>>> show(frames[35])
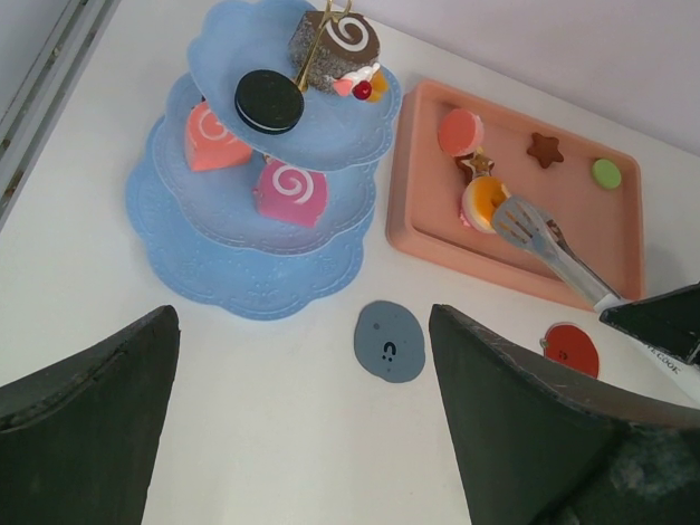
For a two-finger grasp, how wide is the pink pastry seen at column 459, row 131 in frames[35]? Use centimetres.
5.7 centimetres.
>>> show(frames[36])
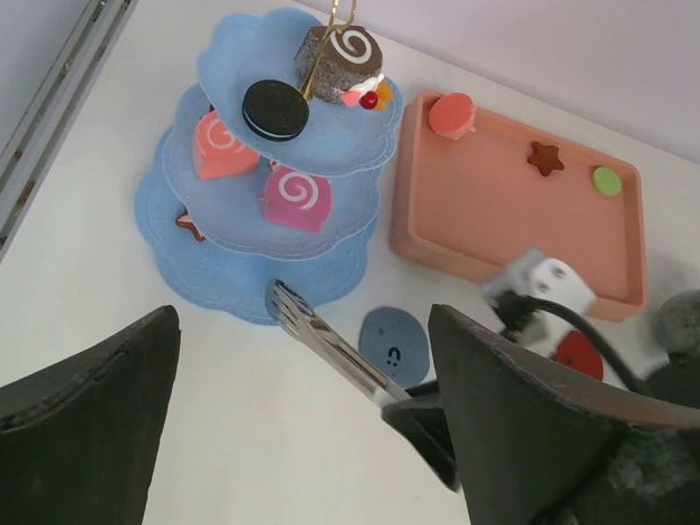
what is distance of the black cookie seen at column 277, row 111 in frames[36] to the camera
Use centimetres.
32.8 centimetres.
